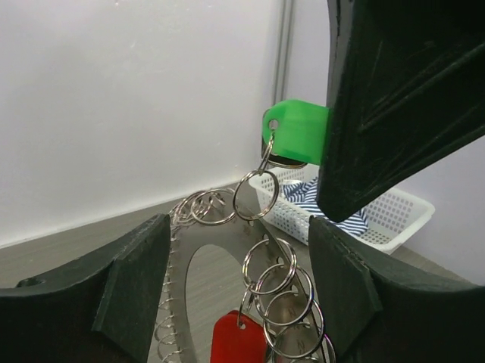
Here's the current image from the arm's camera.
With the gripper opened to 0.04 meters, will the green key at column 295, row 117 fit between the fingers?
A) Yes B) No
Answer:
A)
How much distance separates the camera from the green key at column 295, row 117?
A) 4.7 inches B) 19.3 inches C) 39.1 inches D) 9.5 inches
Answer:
A)
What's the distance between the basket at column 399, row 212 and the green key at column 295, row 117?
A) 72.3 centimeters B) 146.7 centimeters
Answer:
A)
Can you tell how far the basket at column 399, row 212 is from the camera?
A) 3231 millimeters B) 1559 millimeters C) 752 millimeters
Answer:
C)
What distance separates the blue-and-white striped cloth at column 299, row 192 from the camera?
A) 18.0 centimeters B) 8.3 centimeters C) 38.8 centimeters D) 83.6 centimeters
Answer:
D)
